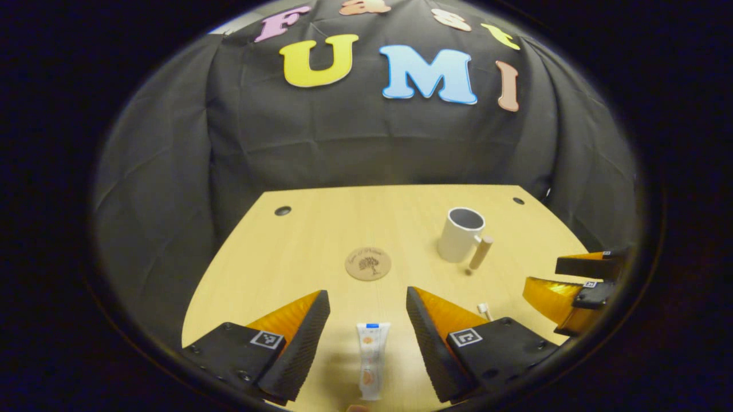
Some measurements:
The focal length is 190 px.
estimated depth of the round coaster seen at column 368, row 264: 380 millimeters.
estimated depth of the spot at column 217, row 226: 751 millimeters.
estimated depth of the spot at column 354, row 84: 559 millimeters.
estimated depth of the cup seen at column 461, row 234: 323 millimeters.
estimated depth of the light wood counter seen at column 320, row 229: 486 millimeters.
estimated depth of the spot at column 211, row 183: 693 millimeters.
